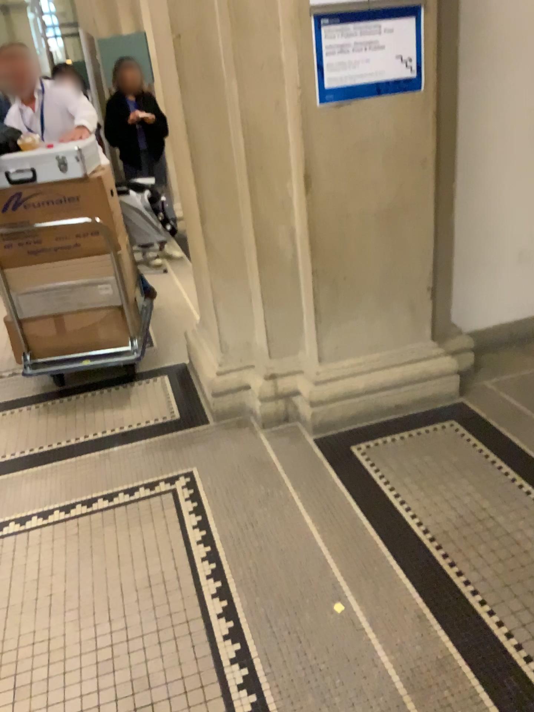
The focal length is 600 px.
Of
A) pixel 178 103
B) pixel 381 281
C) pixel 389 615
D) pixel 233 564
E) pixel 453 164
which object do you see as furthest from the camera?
pixel 453 164

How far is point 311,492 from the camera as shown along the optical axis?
88.3 inches

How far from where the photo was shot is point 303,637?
1.67 meters

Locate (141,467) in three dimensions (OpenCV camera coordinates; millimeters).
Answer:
(-527, 473, 2496)

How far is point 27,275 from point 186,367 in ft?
3.11

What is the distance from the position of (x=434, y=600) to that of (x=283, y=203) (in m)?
1.52

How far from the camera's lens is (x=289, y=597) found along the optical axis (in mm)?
1800

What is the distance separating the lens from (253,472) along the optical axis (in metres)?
2.39

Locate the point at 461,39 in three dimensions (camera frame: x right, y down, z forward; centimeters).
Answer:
(81, -132, 251)

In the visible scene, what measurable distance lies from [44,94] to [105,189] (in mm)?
982

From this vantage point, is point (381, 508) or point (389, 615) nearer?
point (389, 615)

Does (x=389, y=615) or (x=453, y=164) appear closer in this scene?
(x=389, y=615)

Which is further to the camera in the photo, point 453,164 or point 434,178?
point 453,164

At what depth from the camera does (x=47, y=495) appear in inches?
94.1

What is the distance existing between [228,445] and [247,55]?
153cm

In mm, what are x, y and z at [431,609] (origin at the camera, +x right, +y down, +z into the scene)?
(467, 730, 1711)

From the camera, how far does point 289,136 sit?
7.30ft

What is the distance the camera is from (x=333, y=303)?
2.47m

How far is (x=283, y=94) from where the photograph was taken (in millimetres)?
2162

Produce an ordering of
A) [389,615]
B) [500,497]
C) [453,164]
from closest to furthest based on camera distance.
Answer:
1. [389,615]
2. [500,497]
3. [453,164]

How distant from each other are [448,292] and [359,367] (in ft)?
1.98

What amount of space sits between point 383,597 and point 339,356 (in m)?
1.09

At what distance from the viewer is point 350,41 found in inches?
81.7
